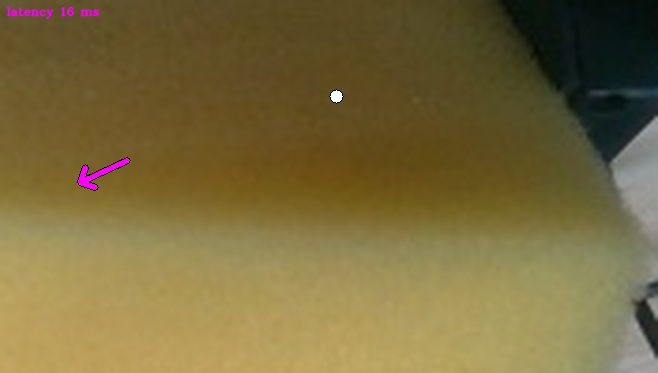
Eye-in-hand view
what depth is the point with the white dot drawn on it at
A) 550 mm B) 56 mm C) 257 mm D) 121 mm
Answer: B
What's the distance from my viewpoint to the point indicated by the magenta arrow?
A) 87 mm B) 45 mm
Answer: B
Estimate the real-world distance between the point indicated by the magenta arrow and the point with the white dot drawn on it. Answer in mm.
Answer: 19 mm
